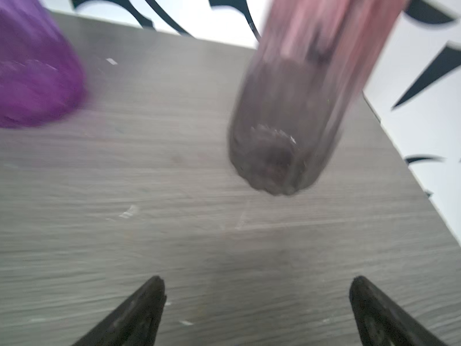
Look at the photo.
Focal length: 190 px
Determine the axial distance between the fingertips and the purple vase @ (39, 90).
Along where the gripper points, the separation between its tips and the purple vase @ (39, 90) is 12.5 centimetres.
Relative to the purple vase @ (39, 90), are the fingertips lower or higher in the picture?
The fingertips are lower in the picture.
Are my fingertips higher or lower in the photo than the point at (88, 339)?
The fingertips are higher in the photo.
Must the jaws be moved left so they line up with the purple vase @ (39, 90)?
Yes.
